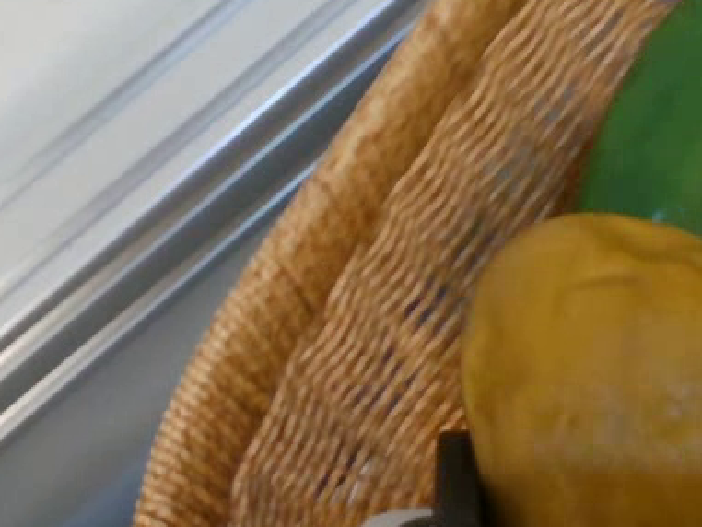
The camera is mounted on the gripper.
Which is closer: the yellow pepper @ (631, 437), the surface at (35, 6)? -> The yellow pepper @ (631, 437).
Which is closer: the surface at (365, 492), the surface at (43, 376)? -> The surface at (365, 492).
Which is closer: the surface at (671, 199), the surface at (105, 290)? -> The surface at (671, 199).
Which is closer: the surface at (502, 526), the surface at (139, 371)? -> The surface at (502, 526).
How far is the surface at (671, 199) located from the surface at (139, 371)? -> About 10.9 inches.
